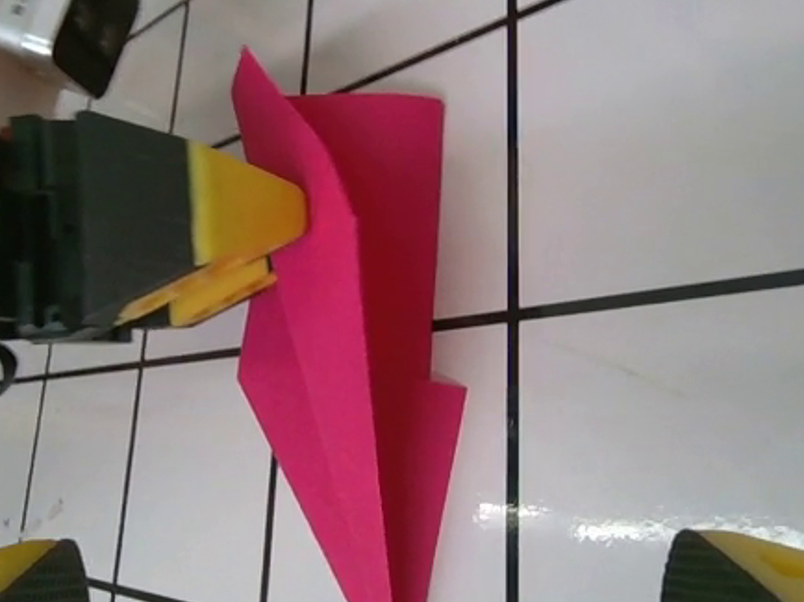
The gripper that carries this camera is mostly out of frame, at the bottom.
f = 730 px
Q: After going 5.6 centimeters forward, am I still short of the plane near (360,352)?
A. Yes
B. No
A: A
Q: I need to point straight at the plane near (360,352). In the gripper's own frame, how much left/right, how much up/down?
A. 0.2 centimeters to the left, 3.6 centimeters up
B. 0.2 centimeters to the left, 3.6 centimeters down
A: B
